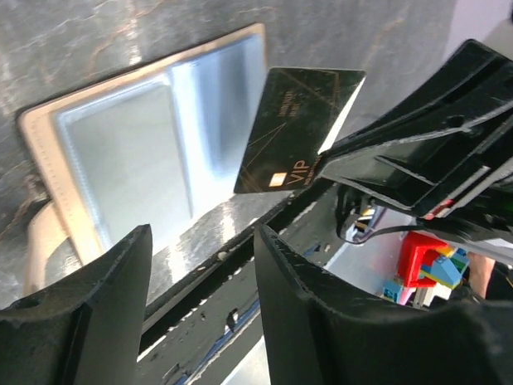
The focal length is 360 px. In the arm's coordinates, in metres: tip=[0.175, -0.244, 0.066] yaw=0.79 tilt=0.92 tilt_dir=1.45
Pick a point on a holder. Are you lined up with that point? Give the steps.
Holder: at (123, 165)
Where the gripper would land if it went straight down: (130, 197)
Offset right in the image: about -0.003 m
Offset up in the image: about 0.018 m
Image right, in the arm's axes = (cos(yaw), sin(yaw)) = (cos(0.79), sin(0.79)) = (0.704, 0.710)
Image up, in the arm's axes = (-sin(yaw), cos(yaw)) = (-0.710, 0.704)
Move = offset right * image right + offset up * image up = -0.003 * (0.704, 0.710) + 0.018 * (-0.710, 0.704) = (-0.015, 0.011) m
Target = tip + move = (0.175, -0.244) + (-0.015, 0.011) = (0.160, -0.233) m
Length of the move = sqrt((-0.015)^2 + 0.011^2) = 0.019 m
Lined up (within 0.02 m)? 0.019 < 0.02, so yes
